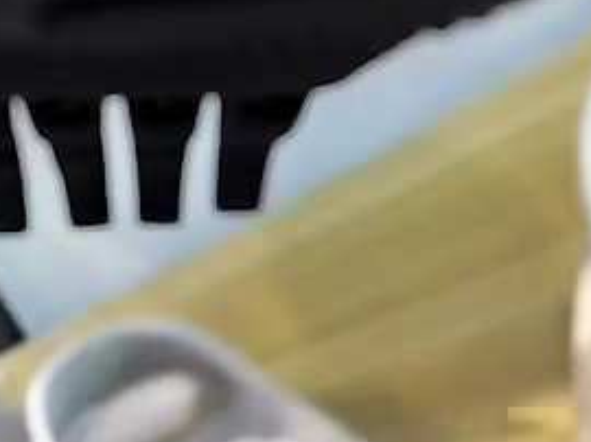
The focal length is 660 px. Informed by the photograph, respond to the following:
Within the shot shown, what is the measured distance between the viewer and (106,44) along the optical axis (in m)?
0.06

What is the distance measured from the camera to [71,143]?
0.359 feet

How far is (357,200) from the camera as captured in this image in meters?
0.37

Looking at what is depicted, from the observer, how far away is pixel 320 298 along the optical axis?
386 mm

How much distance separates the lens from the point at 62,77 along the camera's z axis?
2.58 inches

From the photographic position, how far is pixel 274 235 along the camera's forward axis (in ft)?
1.28

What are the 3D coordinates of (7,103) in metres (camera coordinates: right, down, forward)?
(-0.043, -0.018, 0.092)

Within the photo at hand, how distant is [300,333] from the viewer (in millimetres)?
392

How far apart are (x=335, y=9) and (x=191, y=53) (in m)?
0.01

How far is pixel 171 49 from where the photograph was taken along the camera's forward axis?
0.06 metres

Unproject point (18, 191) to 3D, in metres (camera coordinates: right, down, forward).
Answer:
(-0.052, -0.006, 0.117)

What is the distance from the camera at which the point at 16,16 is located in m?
0.05

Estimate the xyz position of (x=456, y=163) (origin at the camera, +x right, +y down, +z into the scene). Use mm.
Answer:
(78, -30, 355)
